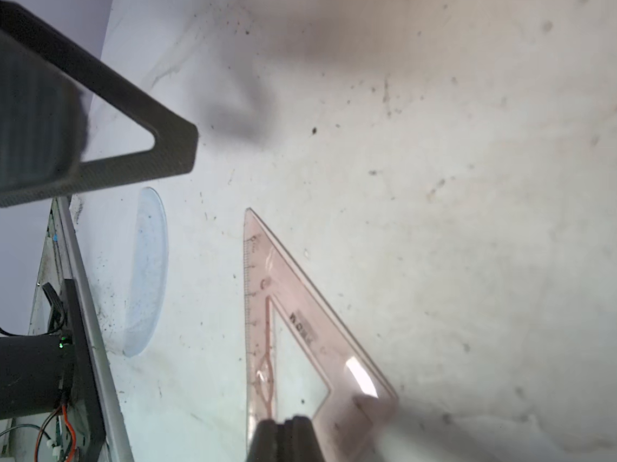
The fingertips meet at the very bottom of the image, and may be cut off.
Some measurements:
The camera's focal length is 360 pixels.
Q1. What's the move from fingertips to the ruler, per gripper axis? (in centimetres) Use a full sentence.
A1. For the jaws to reach the ruler, they need to travel 2.0 cm right, 0.3 cm up and 0.7 cm forward.

